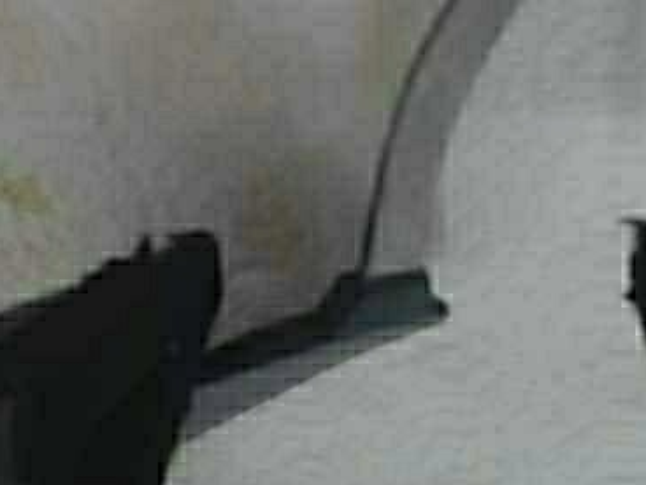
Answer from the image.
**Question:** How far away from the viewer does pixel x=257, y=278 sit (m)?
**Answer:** 0.241

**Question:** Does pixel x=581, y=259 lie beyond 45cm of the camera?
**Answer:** No.

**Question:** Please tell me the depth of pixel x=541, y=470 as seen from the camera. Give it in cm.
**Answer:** 25.4

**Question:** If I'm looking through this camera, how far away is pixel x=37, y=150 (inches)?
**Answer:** 9.4

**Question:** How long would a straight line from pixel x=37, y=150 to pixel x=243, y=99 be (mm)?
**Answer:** 49

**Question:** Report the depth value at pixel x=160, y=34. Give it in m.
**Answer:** 0.215

